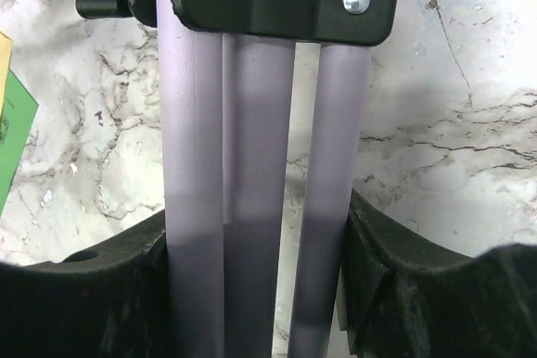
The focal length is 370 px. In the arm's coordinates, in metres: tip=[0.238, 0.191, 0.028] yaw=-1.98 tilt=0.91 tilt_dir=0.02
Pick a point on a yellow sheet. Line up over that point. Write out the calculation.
Yellow sheet: at (1, 42)
Spot straight below the gripper: (277, 189)
Offset right in the picture ≈ -0.233 m
Offset up in the picture ≈ 0.087 m
Picture right, in the arm's axes = (cos(yaw), sin(yaw)) = (cos(-1.98), sin(-1.98)) = (-0.398, -0.917)
Picture up, in the arm's axes = (-sin(yaw), cos(yaw)) = (0.917, -0.398)
Move = offset right × picture right + offset up × picture up = -0.233 × (-0.398, -0.917) + 0.087 × (0.917, -0.398) = (0.173, 0.179) m
New position = tip + move = (0.238, 0.191) + (0.173, 0.179) = (0.411, 0.370) m
Distance to move = √(0.173² + 0.179²) = 0.249 m
Lined up before the move (within 0.02 m)? 0.249 ≥ 0.02, so no
